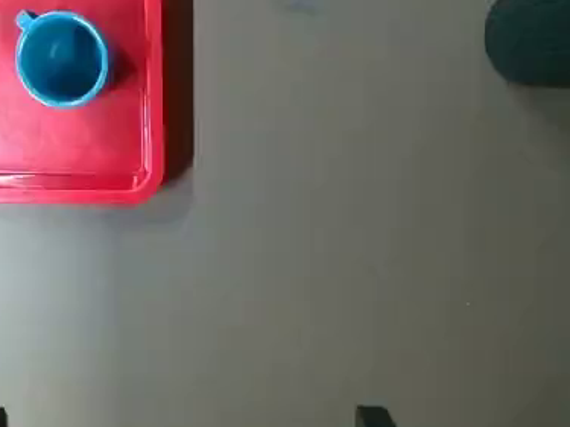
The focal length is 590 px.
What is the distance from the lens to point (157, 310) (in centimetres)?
58.2

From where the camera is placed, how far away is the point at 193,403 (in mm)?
608

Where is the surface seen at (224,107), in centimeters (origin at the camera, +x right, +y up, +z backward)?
(-5.7, 9.8, -53.6)

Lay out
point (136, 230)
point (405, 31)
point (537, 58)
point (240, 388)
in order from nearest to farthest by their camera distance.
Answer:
1. point (537, 58)
2. point (405, 31)
3. point (136, 230)
4. point (240, 388)

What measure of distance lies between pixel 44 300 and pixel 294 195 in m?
0.27

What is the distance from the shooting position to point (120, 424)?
611 mm

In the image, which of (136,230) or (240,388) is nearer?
(136,230)

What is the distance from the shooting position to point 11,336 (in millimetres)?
583

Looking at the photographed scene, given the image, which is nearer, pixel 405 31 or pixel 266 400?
pixel 405 31

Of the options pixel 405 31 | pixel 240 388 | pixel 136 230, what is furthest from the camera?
pixel 240 388

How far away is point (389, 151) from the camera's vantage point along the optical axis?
1.811 ft

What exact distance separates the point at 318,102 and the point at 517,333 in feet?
0.98

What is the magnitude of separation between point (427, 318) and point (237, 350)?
0.622ft

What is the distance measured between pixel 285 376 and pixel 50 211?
28.6 cm

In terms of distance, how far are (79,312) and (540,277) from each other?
0.45m

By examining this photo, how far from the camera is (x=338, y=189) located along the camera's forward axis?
22.01 inches

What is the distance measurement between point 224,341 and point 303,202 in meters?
0.16

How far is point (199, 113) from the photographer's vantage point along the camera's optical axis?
537 mm

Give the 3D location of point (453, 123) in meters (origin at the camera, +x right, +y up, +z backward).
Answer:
(0.150, 0.081, -0.548)

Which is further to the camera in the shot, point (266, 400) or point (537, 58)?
point (266, 400)

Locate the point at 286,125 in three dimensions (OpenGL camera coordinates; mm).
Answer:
(0, 81, -542)

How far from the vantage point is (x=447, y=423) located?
62.2 cm

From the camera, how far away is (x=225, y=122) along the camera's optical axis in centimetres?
54.0
